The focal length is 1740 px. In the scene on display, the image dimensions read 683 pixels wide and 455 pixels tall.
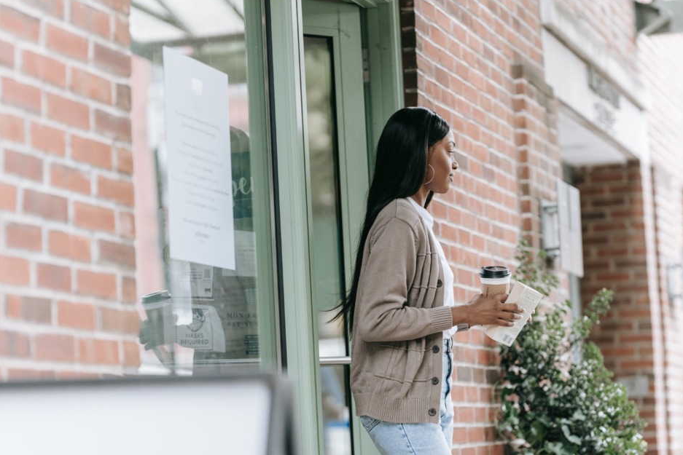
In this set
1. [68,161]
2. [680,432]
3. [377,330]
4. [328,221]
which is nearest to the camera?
[68,161]

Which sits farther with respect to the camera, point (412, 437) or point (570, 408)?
point (570, 408)

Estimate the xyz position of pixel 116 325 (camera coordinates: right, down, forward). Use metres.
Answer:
(-0.52, 0.23, 4.03)

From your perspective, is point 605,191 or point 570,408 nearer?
point 570,408

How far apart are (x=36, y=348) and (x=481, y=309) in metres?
1.77

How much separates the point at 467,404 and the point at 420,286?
2823 mm

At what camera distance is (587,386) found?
8.52m

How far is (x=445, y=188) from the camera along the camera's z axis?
5.31m

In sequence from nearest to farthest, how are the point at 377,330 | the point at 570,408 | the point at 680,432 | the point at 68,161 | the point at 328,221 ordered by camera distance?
the point at 68,161, the point at 377,330, the point at 328,221, the point at 570,408, the point at 680,432

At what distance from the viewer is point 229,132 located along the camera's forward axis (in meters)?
5.36

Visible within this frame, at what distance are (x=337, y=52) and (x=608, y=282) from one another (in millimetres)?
6493

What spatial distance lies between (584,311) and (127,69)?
5657mm

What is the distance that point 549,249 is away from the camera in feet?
31.6

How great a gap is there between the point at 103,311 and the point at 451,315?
1.22 meters

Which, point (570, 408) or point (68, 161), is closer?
point (68, 161)

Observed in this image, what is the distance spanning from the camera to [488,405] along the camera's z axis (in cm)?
819

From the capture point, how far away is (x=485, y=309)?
5023 millimetres

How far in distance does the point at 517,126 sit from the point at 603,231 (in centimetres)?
402

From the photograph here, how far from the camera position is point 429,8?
7668 millimetres

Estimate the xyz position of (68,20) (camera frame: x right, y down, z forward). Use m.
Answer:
(-0.62, -0.47, 3.97)

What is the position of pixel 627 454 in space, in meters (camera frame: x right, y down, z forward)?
(1.41, 1.12, 8.50)

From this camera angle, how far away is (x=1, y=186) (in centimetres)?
353

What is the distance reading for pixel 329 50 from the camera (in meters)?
7.17
